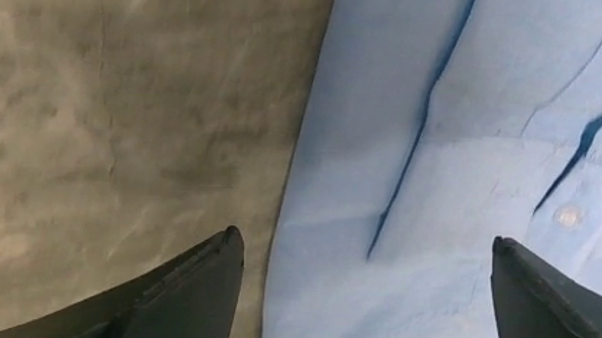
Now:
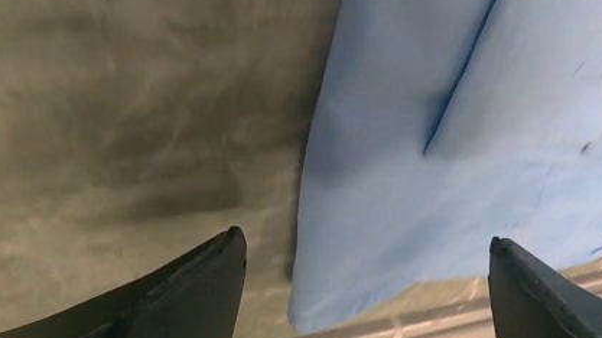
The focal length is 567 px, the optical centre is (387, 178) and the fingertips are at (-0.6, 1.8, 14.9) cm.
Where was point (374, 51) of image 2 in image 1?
[321, 184]
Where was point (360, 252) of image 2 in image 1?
out of view
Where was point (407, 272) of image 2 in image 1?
out of view
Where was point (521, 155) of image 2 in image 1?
[455, 255]
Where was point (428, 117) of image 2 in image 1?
[368, 231]
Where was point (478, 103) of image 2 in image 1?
[411, 217]
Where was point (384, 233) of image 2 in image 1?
[338, 321]
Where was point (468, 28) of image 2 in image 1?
[396, 164]
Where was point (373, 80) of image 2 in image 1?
[321, 205]
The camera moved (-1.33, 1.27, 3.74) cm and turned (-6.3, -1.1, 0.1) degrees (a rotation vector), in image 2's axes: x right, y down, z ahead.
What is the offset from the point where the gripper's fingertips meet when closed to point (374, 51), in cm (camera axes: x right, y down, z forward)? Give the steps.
Match in image 1: (321, 184)
Lens distortion: small
With the camera's turn undone = (321, 184) rotated by (6.3, 1.1, -0.1) degrees = (332, 122)
Parallax in y = 122 - 51 = 71 px
Pixels from centre = 122 - 178 = -56 px
Depth = (focal length · move down - pixels from centre · move ahead) / parallax = (567 · 1.27 - (-56) · 3.74) / 71 = (720.09 - (-209.44)) / 71 = 929.53 / 71 = 13.1 cm
Right of the camera = (x - centre x) · depth / focal length = (374 - 387) · 13.1 / 567 = -0.3 cm
Down from the camera = (y - centre y) · depth / focal length = (51 - 178) · 13.1 / 567 = -2.9 cm
From the fingertips = (right, down, depth) - fingertips = (-0.3, -2.9, 13.1) - (-0.6, 1.8, 14.9) = (0.3, -4.7, -1.8) cm
Between the fingers? no
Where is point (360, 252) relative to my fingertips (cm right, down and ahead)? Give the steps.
Match in image 1: out of view, so can't triangulate
Depth ≈ 18.3 cm
Right of the camera = (x - centre x) · depth / focal length = (360 - 387) · 18.3 / 567 = -0.9 cm
Down from the camera = (y - centre y) · depth / focal length = (252 - 178) · 18.3 / 567 = 2.4 cm
From the fingertips = (right, down, depth) - fingertips = (-0.9, 2.4, 18.3) - (-0.6, 1.8, 14.9) = (-0.3, 0.6, 3.4) cm
Between the fingers? no
